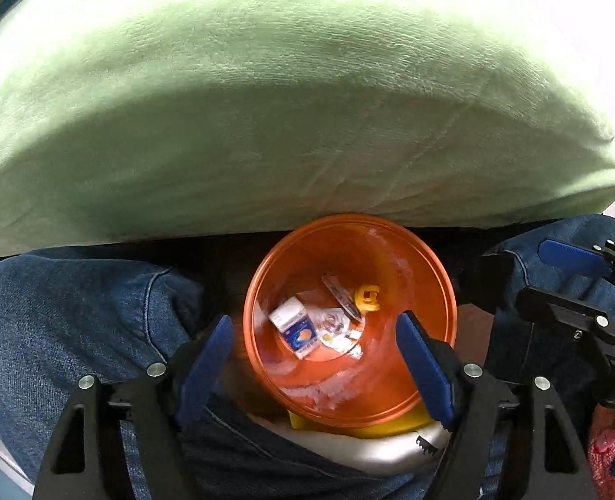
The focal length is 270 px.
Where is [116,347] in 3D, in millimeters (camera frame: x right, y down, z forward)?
(-126, 63, 133)

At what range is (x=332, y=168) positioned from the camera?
18.1cm

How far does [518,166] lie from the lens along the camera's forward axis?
0.578 feet

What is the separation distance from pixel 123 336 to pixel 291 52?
194 mm

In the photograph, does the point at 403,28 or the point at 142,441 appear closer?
the point at 142,441

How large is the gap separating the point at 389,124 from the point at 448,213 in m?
0.195

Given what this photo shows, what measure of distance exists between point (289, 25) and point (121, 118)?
91 millimetres

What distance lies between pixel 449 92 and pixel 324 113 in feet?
0.231

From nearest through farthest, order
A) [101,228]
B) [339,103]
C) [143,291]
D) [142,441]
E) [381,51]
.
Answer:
[142,441], [381,51], [339,103], [143,291], [101,228]

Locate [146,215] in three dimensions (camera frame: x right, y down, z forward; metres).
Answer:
(-0.144, -0.031, 0.207)

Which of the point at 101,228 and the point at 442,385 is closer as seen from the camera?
the point at 442,385

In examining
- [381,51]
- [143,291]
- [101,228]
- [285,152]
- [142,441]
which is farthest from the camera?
[101,228]

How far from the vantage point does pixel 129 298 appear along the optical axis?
0.171 m

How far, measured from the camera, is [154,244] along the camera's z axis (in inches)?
10.77

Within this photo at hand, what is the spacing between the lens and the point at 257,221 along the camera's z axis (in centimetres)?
26.7

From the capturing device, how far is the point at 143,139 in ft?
0.382

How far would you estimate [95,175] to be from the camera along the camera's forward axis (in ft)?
0.425

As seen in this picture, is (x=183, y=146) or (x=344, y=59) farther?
(x=183, y=146)

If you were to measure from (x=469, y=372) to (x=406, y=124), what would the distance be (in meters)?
0.133

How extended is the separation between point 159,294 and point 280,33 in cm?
19.4

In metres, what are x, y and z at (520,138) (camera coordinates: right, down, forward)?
(0.161, -0.085, 0.140)

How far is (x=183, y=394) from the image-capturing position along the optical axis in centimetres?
6.4

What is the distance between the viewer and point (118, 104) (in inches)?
3.51
